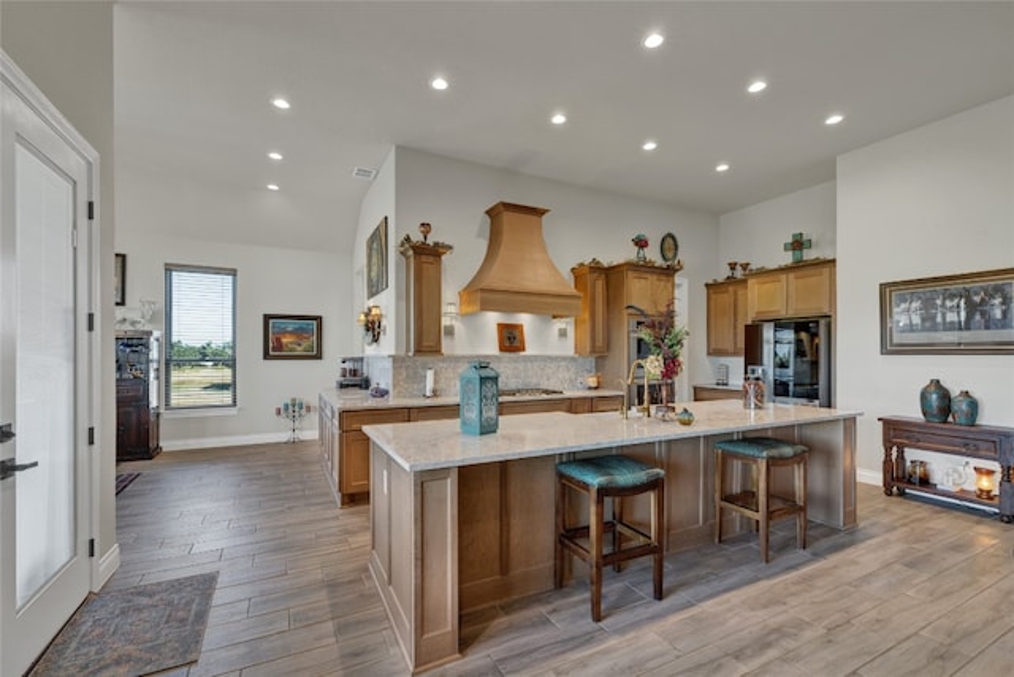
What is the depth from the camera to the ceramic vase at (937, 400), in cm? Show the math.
Edges: (935, 378), (935, 423)
Physical size across the view: about 39.4 cm
Size in pixels = 423 - 378 = 45 px
Focal length: about 450 px
Distance from the camera = focal length * physical size / size in pixels = 450 * 39.4 / 45 = 394.0 cm
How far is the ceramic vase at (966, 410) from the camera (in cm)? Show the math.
Edges: (965, 389), (965, 425)
Physical size across the view: about 31.0 cm
Size in pixels = 425 - 389 = 36 px
Distance from the camera = focal length * physical size / size in pixels = 450 * 31.0 / 36 = 387.5 cm
